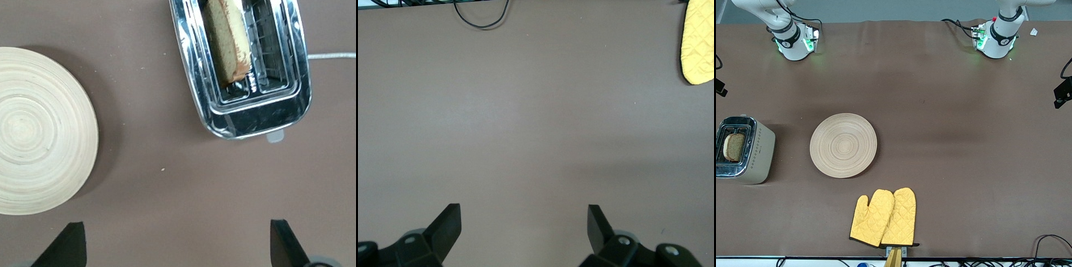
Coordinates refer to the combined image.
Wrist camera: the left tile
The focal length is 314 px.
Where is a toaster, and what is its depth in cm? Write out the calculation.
Position in the image: (294, 46)
Opposite edges: (180, 50), (301, 23)
Apparent size = sqrt((301 - 180)^2 + (50 - 23)^2) = 124 px
True size ≈ 15.6 cm
Distance = focal length * true size / apparent size = 314 * 15.6 / 124 = 39.5 cm
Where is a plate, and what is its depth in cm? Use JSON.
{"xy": [16, 128], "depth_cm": 56.2}
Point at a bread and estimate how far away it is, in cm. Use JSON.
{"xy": [229, 46], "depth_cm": 37.2}
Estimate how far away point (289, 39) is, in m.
0.394
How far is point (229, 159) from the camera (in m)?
0.605
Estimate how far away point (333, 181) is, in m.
0.619
